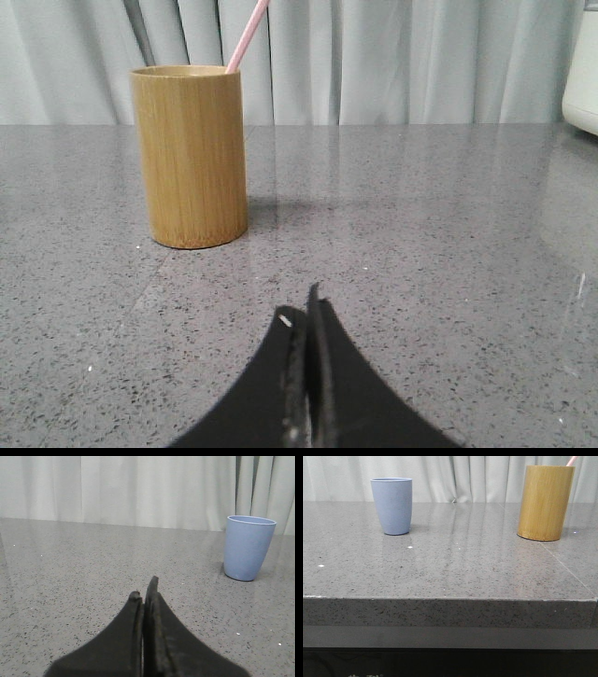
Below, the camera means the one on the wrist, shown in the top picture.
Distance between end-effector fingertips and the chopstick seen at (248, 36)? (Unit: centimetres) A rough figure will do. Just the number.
28
